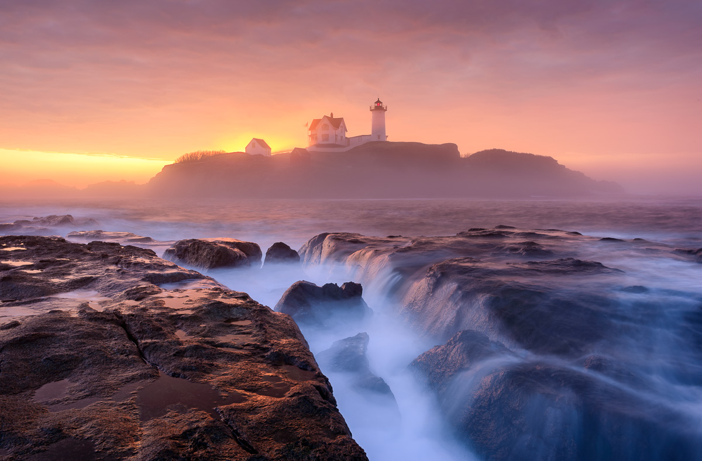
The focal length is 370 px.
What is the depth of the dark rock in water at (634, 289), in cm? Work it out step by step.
Opposite edges: (620, 289), (649, 289)
Physical span ≈ 39.0 cm
Apparent span = 649 - 620 = 29 px
Distance = focal length × physical span / apparent span = 370 × 39.0 / 29 = 497.6 cm
